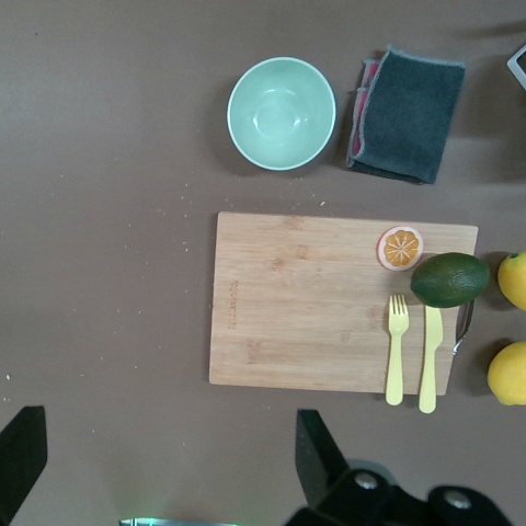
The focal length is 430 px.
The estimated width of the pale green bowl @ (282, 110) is twelve centimetres.
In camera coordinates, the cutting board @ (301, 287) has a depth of fifty-five centimetres.
